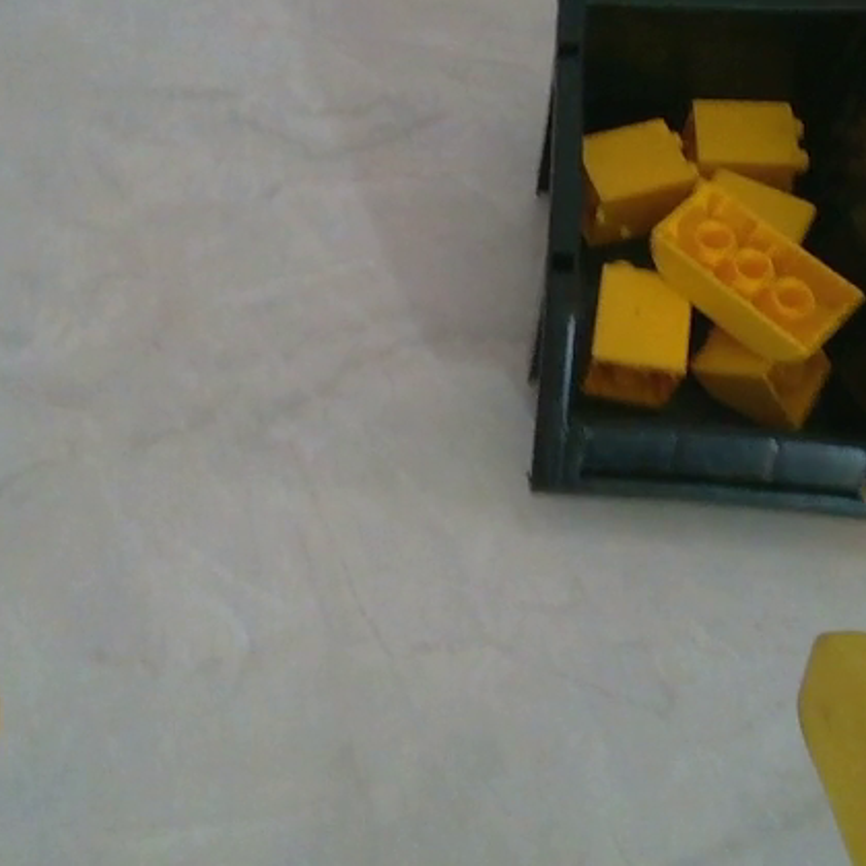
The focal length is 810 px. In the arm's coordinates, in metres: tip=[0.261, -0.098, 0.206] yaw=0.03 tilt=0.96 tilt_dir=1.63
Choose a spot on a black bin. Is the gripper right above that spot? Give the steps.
Black bin: pixel (710, 464)
Spot straight below the gripper: (421, 766)
Offset right in the picture ≈ 0.097 m
Offset up in the picture ≈ 0.085 m
Picture right, in the arm's axes = (cos(yaw), sin(yaw)) = (cos(0.03), sin(0.03)) = (1.000, 0.030)
Picture up, in the arm's axes = (-sin(yaw), cos(yaw)) = (-0.030, 1.000)
Move = offset right · picture right + offset up · picture up = 0.097 · (1.000, 0.030) + 0.085 · (-0.030, 1.000) = (0.094, 0.088) m
Goal = tip + move = (0.261, -0.098) + (0.094, 0.088) = (0.355, -0.010) m
Length of the move = √(0.094² + 0.088²) = 0.129 m
Lined up (within 0.02 m)? 0.129 ≥ 0.02, so no
